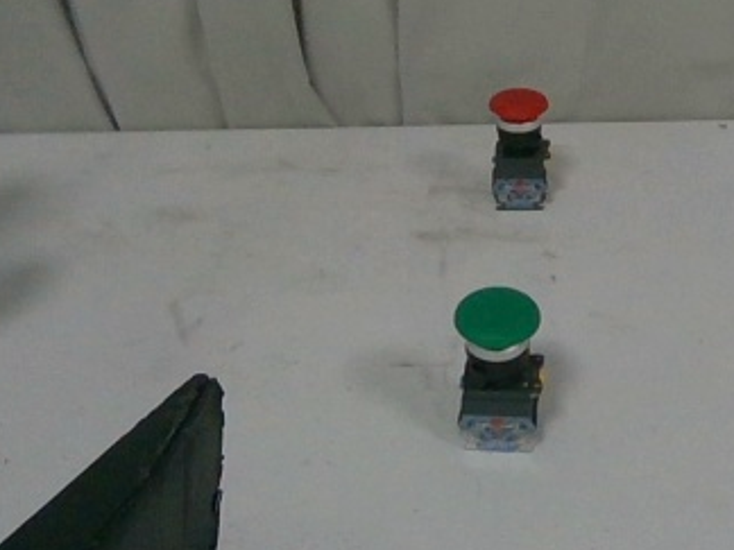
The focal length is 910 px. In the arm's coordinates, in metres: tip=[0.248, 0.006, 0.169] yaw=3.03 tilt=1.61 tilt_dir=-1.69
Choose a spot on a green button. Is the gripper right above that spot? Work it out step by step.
Green button: at (494, 318)
Spot straight below the gripper: below the picture
Gap right in the picture ≈ -0.008 m
Gap up in the picture ≈ 0.256 m
Picture right, in the arm's axes = (cos(yaw), sin(yaw)) = (cos(3.03), sin(3.03)) = (-0.994, 0.111)
Picture up, in the arm's axes = (-sin(yaw), cos(yaw)) = (-0.111, -0.994)
Move = gap right · picture right + gap up · picture up = -0.008 · (-0.994, 0.111) + 0.256 · (-0.111, -0.994) = (-0.020, -0.255) m
Goal = tip + move = (0.248, 0.006) + (-0.020, -0.255) = (0.228, -0.249) m
Length of the move = √((-0.020)² + (-0.255)²) = 0.256 m
Lined up (within 0.02 m)? 0.256 ≥ 0.02, so no
